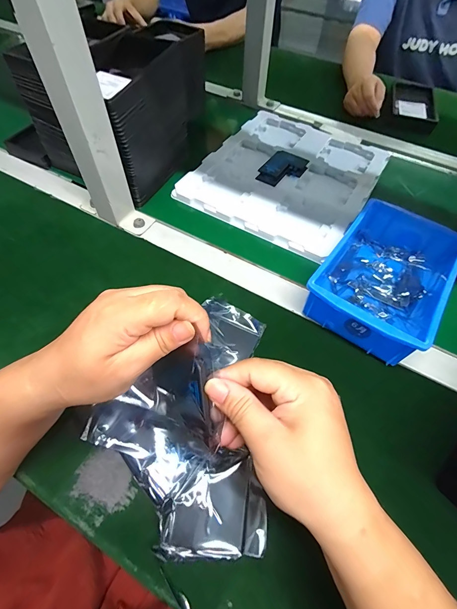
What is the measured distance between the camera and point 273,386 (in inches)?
7.10

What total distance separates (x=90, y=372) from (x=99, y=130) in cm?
30.6

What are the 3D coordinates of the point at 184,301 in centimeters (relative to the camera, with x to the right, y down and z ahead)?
(-2.7, -0.2, 18.8)

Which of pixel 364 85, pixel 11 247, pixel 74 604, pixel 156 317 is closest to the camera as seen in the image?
pixel 156 317

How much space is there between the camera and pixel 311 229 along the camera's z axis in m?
0.464

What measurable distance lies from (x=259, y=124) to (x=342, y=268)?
39.5 centimetres

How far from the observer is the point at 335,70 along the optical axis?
2.592ft

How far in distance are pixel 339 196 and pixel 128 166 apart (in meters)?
0.333

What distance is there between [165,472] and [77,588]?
0.093m

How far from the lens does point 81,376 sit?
0.599 feet

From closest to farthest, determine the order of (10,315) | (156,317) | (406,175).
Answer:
(156,317)
(10,315)
(406,175)

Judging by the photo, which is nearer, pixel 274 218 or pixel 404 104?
pixel 274 218

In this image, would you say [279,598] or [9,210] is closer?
[279,598]

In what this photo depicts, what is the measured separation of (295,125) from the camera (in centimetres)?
62.5

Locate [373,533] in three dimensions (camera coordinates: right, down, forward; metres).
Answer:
(0.075, 0.118, 0.156)

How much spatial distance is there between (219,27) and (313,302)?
861 millimetres

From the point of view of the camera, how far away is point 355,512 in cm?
15.6

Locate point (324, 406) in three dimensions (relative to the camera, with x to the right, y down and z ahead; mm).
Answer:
(53, 56, 168)

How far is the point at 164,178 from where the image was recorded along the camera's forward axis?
514 mm

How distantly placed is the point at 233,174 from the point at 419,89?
0.555 meters

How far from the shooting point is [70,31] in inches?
11.11

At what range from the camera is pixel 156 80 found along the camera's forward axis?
404mm

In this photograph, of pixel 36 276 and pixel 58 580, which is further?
pixel 36 276
